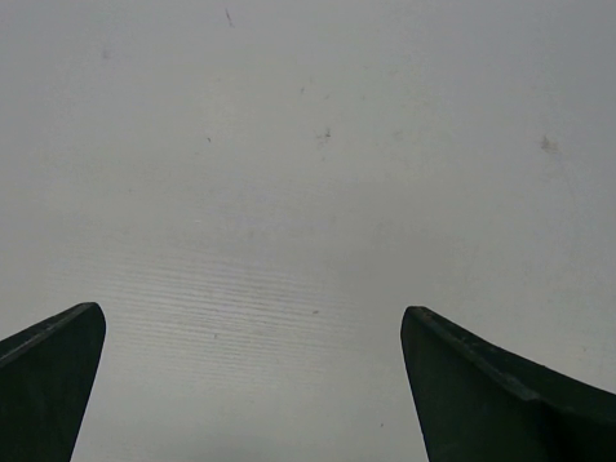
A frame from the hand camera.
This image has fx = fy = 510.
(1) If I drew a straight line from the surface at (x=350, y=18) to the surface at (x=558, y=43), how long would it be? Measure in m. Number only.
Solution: 0.192
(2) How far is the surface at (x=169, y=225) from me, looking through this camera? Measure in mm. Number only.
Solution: 370
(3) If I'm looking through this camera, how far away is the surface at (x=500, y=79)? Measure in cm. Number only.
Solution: 45.8
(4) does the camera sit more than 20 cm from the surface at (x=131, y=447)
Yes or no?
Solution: yes
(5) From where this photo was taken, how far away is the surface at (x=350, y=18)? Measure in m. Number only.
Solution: 0.451
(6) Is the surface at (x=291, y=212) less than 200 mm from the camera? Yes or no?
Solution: no
